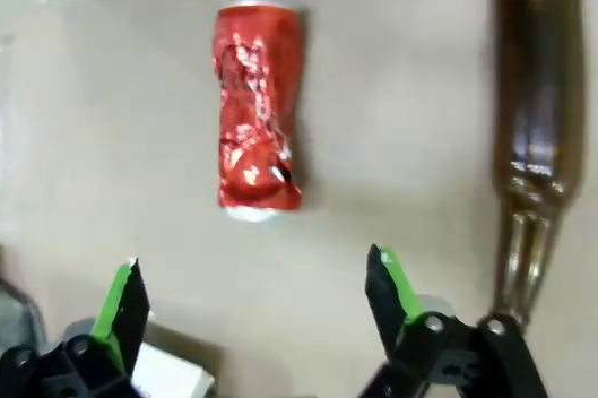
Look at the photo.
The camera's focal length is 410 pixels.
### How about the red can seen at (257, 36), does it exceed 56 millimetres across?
no

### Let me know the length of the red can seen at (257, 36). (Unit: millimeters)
approximately 127 millimetres

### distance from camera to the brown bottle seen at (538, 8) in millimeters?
approximately 145 millimetres

